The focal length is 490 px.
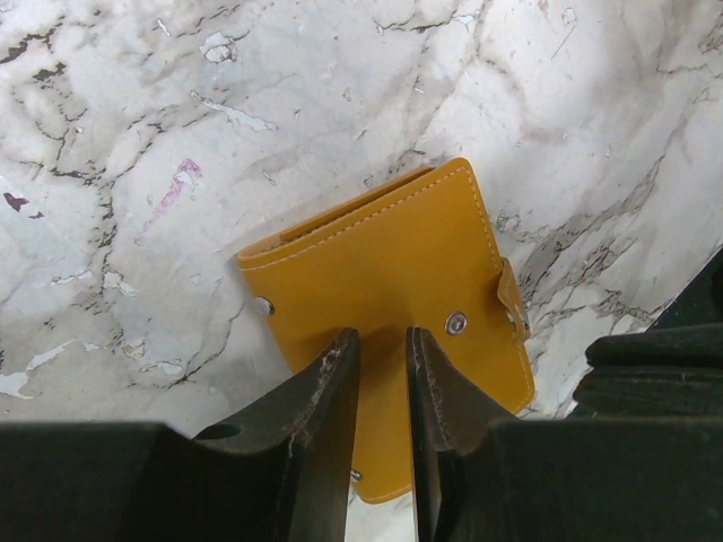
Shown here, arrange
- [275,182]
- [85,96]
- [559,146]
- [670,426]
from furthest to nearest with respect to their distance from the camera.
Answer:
[559,146] → [275,182] → [85,96] → [670,426]

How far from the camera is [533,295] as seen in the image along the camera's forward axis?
20.4 centimetres

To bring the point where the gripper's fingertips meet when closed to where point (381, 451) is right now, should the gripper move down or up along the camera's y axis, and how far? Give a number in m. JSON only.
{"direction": "down", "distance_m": 0.043}

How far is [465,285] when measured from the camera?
0.165m

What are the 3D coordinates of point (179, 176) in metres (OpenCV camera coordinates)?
(-0.048, -0.025, 0.136)

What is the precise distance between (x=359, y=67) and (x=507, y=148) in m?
0.065

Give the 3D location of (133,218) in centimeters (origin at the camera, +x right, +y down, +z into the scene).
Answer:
(-5.9, -1.4, 13.4)

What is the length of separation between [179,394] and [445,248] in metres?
0.093

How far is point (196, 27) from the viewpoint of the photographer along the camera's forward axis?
0.129 meters

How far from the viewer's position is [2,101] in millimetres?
117

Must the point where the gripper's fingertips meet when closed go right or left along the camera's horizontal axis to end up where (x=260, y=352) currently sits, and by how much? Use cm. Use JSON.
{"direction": "left", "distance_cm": 3.9}

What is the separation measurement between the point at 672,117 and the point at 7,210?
0.254 m

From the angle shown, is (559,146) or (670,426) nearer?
(670,426)

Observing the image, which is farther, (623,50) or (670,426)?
(623,50)

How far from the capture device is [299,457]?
7.2cm

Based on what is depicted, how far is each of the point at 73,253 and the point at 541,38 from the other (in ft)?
0.547

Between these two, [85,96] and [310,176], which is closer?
[85,96]

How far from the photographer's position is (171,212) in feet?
0.450

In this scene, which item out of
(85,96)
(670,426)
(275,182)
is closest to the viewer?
(670,426)

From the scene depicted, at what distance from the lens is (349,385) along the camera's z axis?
134 millimetres

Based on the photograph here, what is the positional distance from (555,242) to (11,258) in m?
0.184

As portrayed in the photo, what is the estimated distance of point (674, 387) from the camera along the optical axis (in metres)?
0.111

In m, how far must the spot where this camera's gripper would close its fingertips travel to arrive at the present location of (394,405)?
0.031

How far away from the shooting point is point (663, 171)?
22.3 centimetres

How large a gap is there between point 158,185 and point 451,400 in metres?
0.096

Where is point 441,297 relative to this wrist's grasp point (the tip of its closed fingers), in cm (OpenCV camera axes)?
(1.9, -1.2, 1.3)

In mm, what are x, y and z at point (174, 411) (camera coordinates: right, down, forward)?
(-55, 42, 151)
